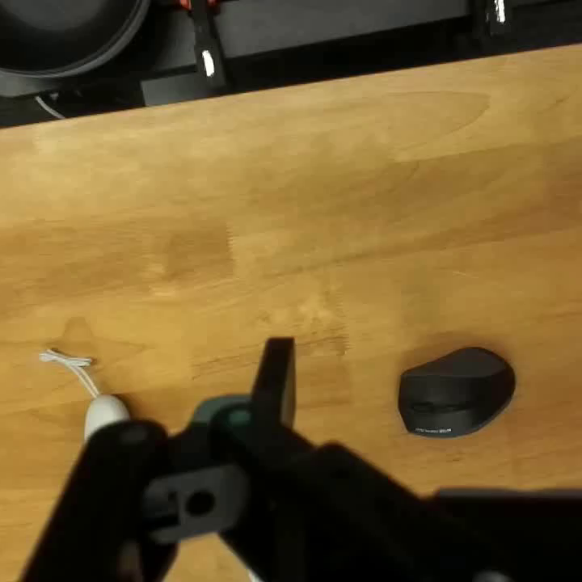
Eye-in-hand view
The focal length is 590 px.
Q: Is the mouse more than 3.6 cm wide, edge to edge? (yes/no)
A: yes
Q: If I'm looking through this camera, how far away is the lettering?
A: about 49.8 cm
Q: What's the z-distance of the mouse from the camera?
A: about 48.9 cm
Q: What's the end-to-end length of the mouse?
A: about 10.3 cm
